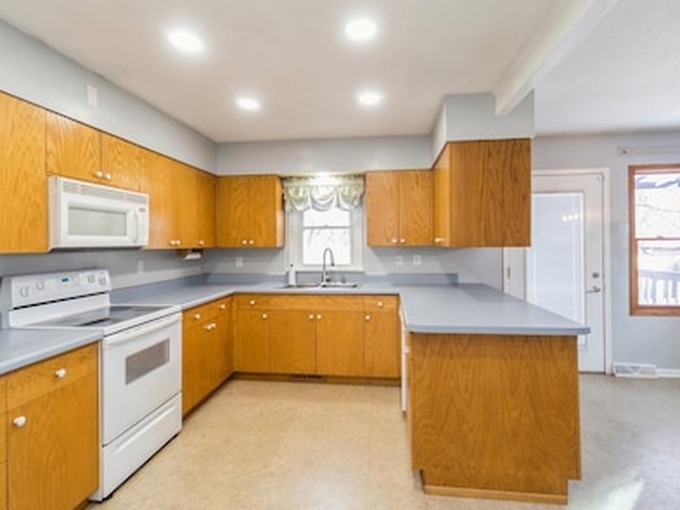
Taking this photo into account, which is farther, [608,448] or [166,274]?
[166,274]

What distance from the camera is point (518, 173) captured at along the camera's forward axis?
288cm

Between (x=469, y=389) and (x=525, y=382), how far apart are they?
29 centimetres

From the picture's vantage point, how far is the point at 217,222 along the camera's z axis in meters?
4.21

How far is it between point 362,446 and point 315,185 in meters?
2.62

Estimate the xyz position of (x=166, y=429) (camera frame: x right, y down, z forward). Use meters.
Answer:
(-1.18, 1.18, 2.67)

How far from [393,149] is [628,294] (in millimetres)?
2862

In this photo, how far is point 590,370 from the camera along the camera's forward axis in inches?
164

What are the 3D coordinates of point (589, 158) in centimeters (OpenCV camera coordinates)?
(261, -104, 405)

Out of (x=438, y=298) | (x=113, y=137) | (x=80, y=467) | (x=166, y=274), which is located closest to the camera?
(x=80, y=467)

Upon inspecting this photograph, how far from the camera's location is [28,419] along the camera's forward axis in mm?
1656

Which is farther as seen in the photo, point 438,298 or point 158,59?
point 438,298

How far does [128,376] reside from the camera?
2280 mm

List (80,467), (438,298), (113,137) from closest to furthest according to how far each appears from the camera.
(80,467)
(113,137)
(438,298)

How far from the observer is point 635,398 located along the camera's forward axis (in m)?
3.53

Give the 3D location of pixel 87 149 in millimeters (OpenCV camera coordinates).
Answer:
(-1583, -670, 2341)

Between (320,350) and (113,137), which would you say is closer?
(113,137)

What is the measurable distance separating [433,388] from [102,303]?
92.0 inches

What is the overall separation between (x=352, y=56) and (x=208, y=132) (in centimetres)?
212

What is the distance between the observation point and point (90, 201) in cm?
230

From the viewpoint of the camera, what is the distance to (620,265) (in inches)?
161

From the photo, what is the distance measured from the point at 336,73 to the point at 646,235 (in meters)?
3.71

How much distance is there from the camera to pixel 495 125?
2871 mm
